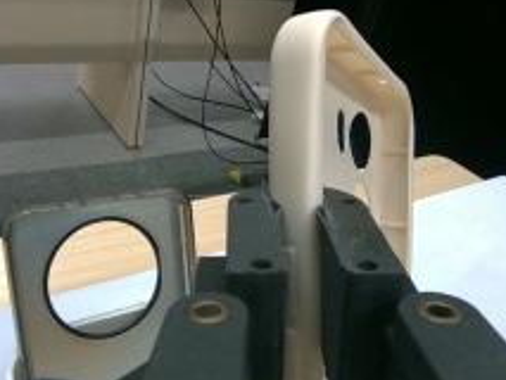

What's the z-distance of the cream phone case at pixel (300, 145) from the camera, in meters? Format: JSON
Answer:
{"estimate_m": 0.11}
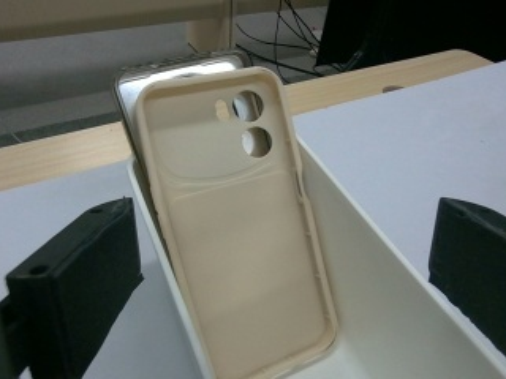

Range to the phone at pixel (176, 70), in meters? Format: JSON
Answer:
{"estimate_m": 0.18}
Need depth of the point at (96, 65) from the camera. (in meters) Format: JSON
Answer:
{"estimate_m": 1.90}
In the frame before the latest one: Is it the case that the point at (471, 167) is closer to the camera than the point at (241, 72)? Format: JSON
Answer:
{"estimate": true}
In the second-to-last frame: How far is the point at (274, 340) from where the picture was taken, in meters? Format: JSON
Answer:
{"estimate_m": 0.08}
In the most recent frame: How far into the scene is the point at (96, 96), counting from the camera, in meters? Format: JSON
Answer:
{"estimate_m": 1.66}
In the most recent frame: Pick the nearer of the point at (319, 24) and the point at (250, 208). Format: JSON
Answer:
{"estimate": "point at (250, 208)"}
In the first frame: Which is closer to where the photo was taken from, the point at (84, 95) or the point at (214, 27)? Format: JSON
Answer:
{"estimate": "point at (214, 27)"}
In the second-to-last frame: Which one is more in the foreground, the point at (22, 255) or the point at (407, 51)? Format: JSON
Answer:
{"estimate": "point at (22, 255)"}
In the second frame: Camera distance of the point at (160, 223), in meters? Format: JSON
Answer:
{"estimate_m": 0.17}
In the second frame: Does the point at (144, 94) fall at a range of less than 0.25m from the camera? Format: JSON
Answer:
{"estimate": true}
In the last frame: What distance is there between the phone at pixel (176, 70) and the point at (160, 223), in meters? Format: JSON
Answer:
{"estimate_m": 0.08}
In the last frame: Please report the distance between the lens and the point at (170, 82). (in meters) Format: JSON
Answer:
{"estimate_m": 0.17}
